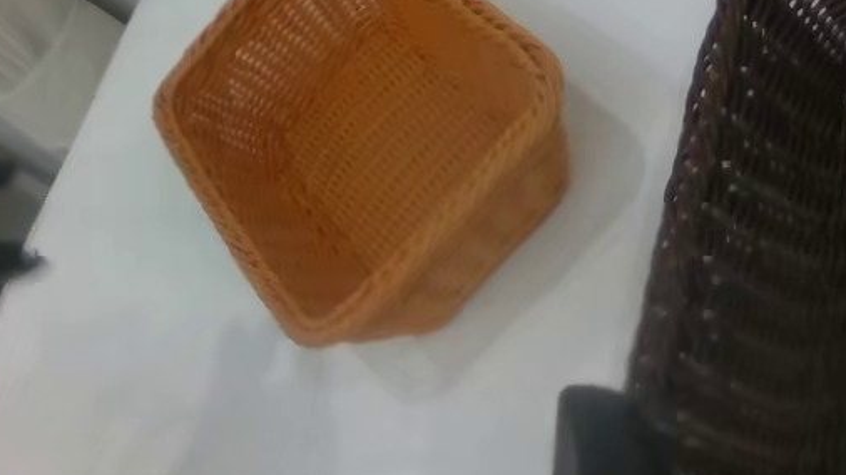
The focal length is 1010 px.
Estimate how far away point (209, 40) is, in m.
0.70
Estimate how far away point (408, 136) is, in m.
0.65
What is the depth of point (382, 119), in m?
0.68
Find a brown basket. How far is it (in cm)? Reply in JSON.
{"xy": [361, 124], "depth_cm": 69.2}
